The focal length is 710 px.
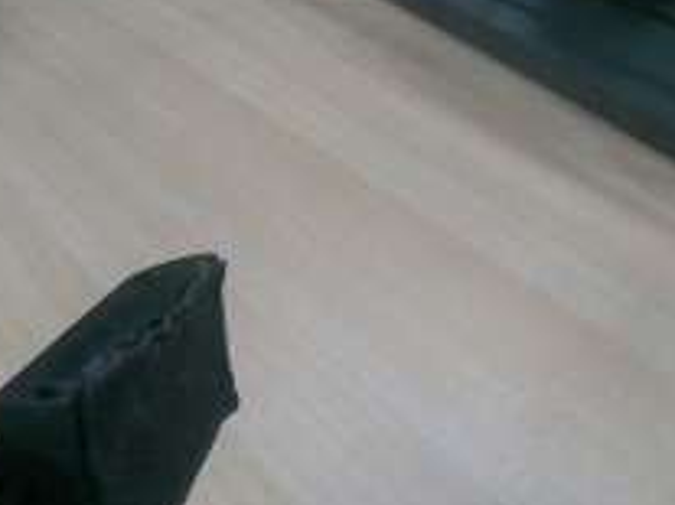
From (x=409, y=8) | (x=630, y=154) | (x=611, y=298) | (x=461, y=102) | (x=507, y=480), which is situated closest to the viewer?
(x=507, y=480)

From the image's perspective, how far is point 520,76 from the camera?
0.819ft

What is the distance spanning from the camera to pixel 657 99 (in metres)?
0.204

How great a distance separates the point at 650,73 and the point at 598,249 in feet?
0.212

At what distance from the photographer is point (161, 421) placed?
3.18 inches

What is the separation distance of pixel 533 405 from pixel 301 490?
2.21 inches

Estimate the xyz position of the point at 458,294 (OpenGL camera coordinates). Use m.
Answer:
(0.033, -0.011, -0.188)

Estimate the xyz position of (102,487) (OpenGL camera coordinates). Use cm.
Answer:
(-2.1, -2.2, -6.9)

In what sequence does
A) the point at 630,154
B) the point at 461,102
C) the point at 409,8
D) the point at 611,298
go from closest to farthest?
the point at 611,298, the point at 630,154, the point at 461,102, the point at 409,8

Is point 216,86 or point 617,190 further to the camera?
point 216,86

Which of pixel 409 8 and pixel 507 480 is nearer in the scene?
pixel 507 480

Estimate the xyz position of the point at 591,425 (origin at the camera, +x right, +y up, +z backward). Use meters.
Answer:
(0.058, -0.040, -0.156)

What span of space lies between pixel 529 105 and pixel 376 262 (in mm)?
85

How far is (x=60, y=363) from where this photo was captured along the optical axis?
7.2cm

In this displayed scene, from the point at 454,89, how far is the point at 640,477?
0.151m

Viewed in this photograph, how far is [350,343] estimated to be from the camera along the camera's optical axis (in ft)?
0.603

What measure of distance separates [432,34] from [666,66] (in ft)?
0.324

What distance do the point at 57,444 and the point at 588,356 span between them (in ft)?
0.438

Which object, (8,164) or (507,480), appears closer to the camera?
(507,480)

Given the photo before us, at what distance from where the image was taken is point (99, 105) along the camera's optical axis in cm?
28.0

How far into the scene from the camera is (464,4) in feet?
0.853

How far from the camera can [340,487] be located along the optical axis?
0.520 ft

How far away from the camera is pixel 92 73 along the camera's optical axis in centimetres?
29.8
